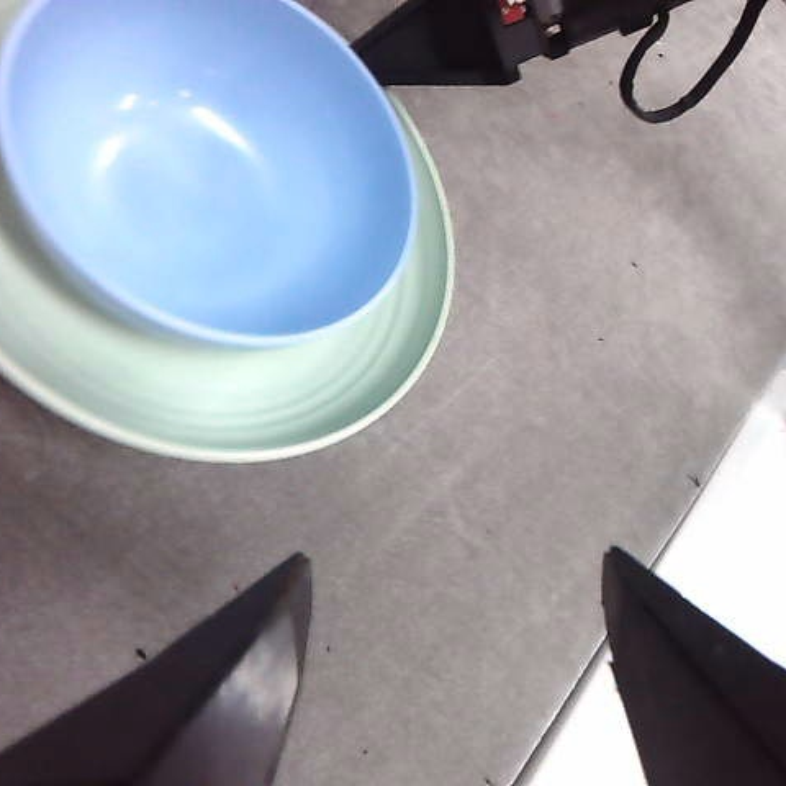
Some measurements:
Horizontal direction the blue bowl at column 205, row 151 must be moved in the image to align with the gripper: right.
The way the green plate at column 158, row 393 must go, vertically in the frame, to land at the blue bowl at column 205, row 151 is up.
To line up with the gripper, the white platform should be shifted sideways, as seen in the image, to the left.
Left/right direction to push the green plate at column 158, row 393 to the white platform: right.
Pushing the green plate at column 158, row 393 to the white platform moves it, in depth from the camera, farther
Sliding the blue bowl at column 205, row 151 over to the white platform would move it in the image in this vertical direction: down.
